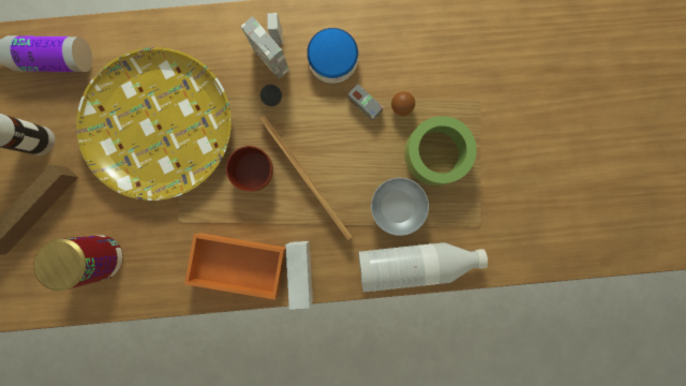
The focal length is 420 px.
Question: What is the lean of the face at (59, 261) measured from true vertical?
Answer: 90 degrees.

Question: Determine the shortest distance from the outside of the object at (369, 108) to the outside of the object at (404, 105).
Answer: 1.4 cm.

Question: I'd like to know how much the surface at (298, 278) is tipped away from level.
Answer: 0 degrees.

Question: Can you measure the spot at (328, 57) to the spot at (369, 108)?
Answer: 10.7 cm.

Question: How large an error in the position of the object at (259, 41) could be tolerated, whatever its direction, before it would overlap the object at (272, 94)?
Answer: 1.7 cm.

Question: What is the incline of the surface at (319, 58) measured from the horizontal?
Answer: 0 degrees.

